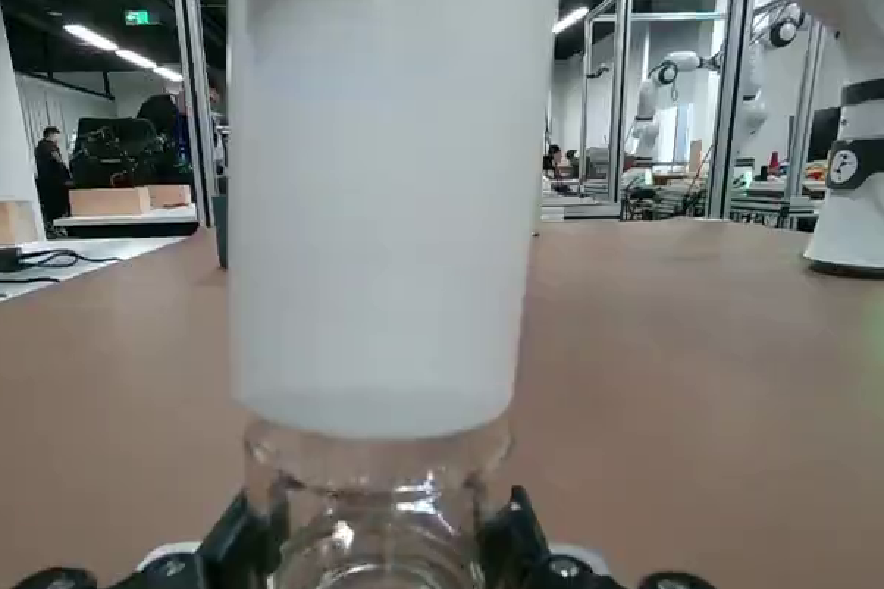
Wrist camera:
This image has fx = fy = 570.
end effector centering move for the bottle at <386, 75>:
0 in right and 4 in up.
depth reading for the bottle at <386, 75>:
4 in.
